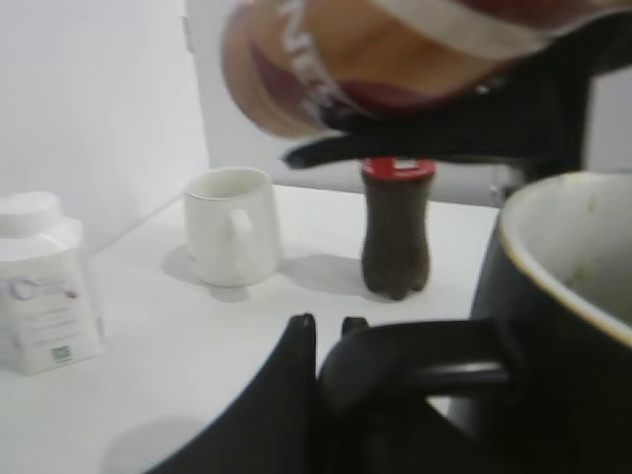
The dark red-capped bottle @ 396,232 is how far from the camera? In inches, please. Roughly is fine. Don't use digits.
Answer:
sixteen inches
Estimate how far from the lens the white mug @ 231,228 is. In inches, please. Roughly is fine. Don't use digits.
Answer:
seventeen inches
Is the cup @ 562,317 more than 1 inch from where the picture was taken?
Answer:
yes
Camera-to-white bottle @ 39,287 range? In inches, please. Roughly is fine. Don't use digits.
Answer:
thirteen inches
